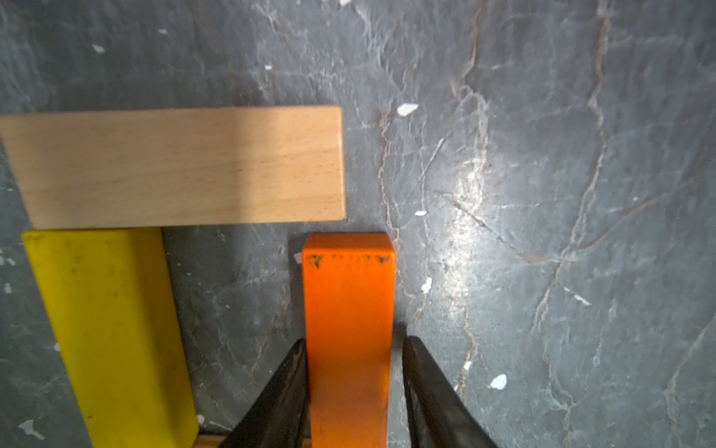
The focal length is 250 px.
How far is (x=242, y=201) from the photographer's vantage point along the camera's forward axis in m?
0.070

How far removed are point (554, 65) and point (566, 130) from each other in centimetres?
1.9

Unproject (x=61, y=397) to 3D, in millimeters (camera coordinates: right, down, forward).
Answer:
(-122, 71, 103)

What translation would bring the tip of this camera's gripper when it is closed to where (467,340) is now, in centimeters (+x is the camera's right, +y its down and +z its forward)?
(4.4, -0.3, 0.5)

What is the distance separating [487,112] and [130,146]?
0.335ft

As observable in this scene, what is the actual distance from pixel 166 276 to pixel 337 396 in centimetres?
7.1

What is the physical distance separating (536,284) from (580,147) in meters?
0.047

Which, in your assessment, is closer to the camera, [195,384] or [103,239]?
[103,239]

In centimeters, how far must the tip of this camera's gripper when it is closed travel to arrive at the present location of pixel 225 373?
5.5

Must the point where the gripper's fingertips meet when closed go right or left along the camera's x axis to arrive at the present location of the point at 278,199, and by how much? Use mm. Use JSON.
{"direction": "left", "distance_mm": 22}

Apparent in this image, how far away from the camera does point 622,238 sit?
3.58 inches

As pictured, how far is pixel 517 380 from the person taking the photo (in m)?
0.106

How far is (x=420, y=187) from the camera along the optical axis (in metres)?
0.085

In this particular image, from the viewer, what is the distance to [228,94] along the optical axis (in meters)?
0.076

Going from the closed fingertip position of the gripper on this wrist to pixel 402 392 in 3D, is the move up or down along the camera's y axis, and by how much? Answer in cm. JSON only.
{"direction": "down", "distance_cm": 2.0}

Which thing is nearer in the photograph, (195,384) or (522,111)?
(522,111)

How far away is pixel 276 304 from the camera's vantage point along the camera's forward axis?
3.69 inches

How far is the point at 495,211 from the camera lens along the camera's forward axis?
8.7 centimetres

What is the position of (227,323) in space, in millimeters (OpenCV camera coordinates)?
(-50, 39, 96)

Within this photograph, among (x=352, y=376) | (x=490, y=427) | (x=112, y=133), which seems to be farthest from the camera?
(x=490, y=427)

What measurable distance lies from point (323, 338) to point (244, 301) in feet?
0.114

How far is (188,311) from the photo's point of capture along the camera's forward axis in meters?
0.094

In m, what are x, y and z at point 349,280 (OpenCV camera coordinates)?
(-0.002, 0.019, 0.075)

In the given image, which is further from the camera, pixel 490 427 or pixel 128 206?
pixel 490 427

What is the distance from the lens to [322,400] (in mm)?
87

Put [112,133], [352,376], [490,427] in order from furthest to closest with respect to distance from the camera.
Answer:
1. [490,427]
2. [352,376]
3. [112,133]

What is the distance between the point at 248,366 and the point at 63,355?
5.7 cm
